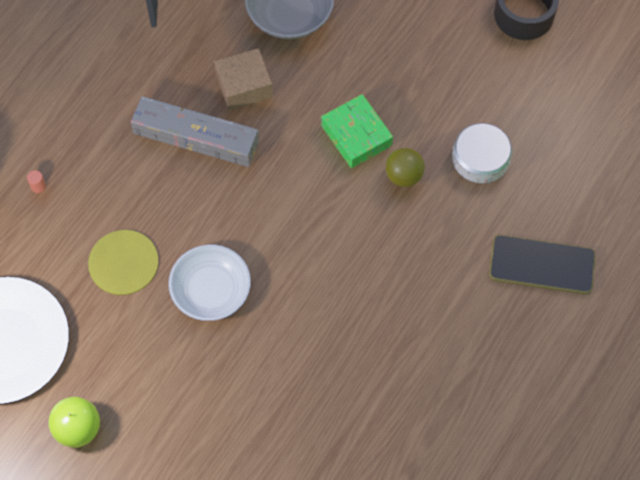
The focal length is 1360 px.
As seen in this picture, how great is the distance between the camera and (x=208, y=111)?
6.665 ft

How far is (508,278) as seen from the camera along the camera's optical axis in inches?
75.34

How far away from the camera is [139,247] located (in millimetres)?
1937

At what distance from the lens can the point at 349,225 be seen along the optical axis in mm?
1956

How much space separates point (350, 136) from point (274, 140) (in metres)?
0.12

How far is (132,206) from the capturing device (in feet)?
6.46

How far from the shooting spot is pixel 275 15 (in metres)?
2.10

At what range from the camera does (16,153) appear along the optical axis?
2003 mm

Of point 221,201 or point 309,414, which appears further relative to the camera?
point 221,201

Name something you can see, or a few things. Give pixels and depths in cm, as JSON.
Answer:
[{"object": "phone", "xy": [542, 264], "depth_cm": 192.2}, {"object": "can", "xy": [482, 153], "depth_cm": 196.4}]

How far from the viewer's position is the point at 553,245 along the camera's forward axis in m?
1.93

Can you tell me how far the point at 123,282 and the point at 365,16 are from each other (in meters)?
0.56

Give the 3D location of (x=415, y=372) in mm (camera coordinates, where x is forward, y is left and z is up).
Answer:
(1866, -131, -182)

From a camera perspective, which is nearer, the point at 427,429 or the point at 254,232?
the point at 427,429

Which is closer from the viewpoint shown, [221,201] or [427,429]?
[427,429]

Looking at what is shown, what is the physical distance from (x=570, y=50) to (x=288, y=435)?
2.427 ft

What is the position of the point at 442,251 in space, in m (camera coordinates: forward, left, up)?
(1.939, -0.175, -0.016)

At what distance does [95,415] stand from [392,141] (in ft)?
1.93
